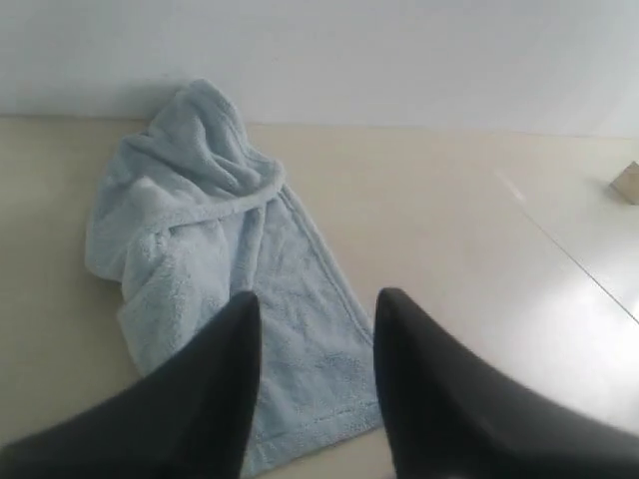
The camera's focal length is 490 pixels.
Input: Where in the image do you see the towel, and how far from the camera (in mm)? Not visible? Then just say "null".
Output: (201,249), 455 millimetres
Input: Please estimate the fingertips' distance from the can located at (357,285). Measure in mm. Not visible? Then just say "null".
Output: null
